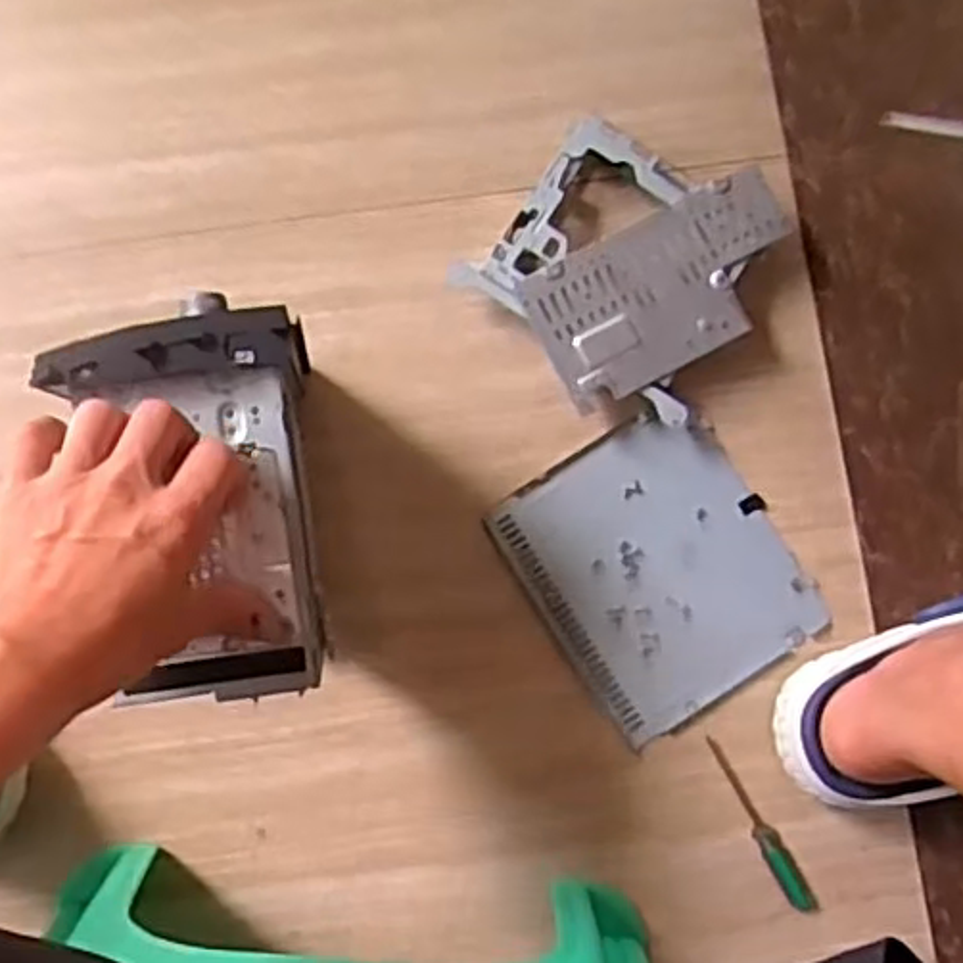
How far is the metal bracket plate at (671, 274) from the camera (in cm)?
67.6
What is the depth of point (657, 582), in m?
0.680
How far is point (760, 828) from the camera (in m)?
0.669
